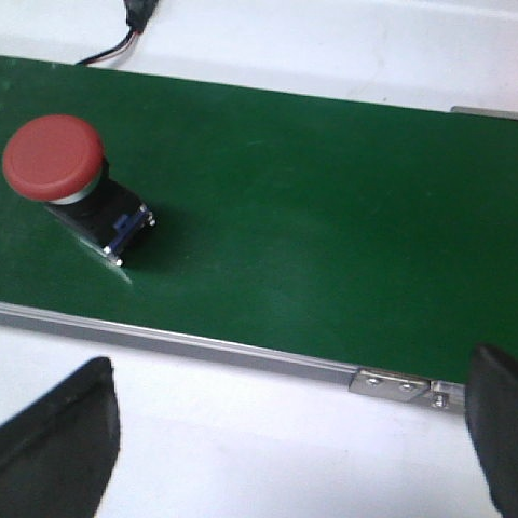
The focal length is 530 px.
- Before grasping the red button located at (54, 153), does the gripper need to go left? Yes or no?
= yes
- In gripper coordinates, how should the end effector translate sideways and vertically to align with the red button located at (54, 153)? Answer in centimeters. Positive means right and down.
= (-9.0, -3.3)
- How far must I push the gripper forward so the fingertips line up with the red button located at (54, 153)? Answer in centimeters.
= 10.5
